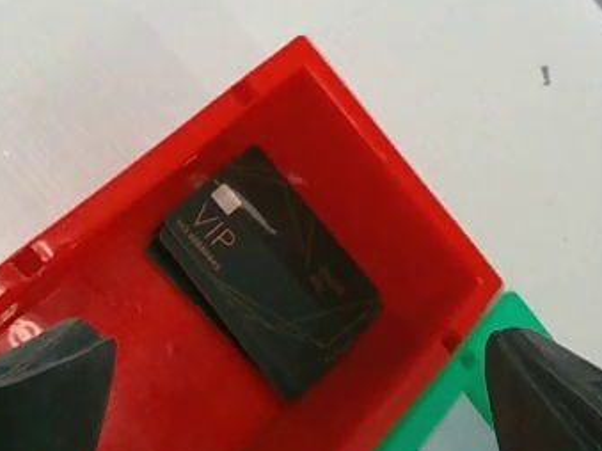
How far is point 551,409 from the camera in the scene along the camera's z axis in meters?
0.111

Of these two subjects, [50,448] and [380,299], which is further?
[380,299]

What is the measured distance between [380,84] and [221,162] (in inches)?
4.57

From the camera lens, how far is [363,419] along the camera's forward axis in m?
0.251

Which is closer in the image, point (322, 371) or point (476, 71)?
point (322, 371)

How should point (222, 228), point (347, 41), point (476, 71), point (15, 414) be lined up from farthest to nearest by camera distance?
1. point (476, 71)
2. point (347, 41)
3. point (222, 228)
4. point (15, 414)

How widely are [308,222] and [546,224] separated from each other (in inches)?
5.97

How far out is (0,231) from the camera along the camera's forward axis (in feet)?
0.947

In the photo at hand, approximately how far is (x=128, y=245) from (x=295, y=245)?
0.219ft

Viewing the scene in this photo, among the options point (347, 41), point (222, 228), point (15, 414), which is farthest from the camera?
point (347, 41)

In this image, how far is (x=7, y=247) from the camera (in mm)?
289

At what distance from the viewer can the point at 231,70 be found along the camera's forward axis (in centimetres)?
34.4

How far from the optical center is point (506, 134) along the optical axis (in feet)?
1.321

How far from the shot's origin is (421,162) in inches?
14.80

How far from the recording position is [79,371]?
0.128 meters

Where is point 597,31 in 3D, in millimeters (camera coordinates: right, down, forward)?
(173, -113, 446)

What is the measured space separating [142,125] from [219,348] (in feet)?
0.321

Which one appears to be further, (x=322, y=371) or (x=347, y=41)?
(x=347, y=41)

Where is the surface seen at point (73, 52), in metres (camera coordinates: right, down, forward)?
(-0.093, -0.071, 0.316)

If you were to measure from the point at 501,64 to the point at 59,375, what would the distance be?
345 millimetres

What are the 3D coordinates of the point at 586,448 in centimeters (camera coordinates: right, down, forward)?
(3.7, 2.9, 9.7)

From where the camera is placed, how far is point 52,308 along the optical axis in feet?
0.937
